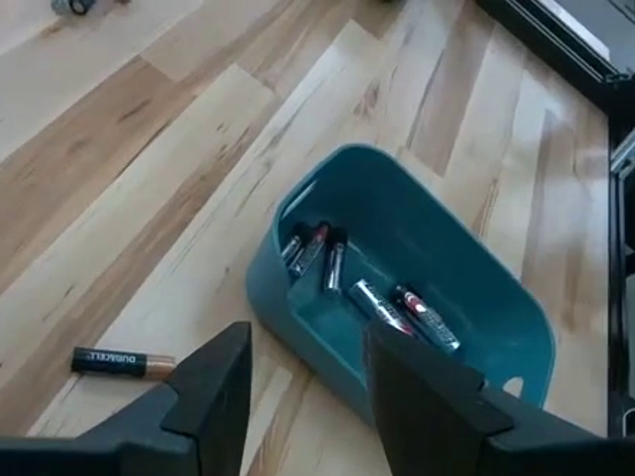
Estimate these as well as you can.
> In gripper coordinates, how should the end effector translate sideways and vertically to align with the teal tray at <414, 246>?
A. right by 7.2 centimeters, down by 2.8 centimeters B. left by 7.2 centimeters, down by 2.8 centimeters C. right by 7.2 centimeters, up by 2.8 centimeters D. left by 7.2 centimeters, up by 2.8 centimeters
A. right by 7.2 centimeters, down by 2.8 centimeters
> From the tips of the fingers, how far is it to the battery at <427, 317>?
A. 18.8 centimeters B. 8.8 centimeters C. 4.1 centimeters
A. 18.8 centimeters
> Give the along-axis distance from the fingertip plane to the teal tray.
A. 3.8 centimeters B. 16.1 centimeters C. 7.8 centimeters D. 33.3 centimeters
B. 16.1 centimeters
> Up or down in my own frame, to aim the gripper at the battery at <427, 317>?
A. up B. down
B. down
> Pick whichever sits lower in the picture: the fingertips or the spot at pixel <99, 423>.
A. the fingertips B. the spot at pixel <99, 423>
B. the spot at pixel <99, 423>
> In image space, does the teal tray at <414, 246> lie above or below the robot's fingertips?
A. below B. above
B. above
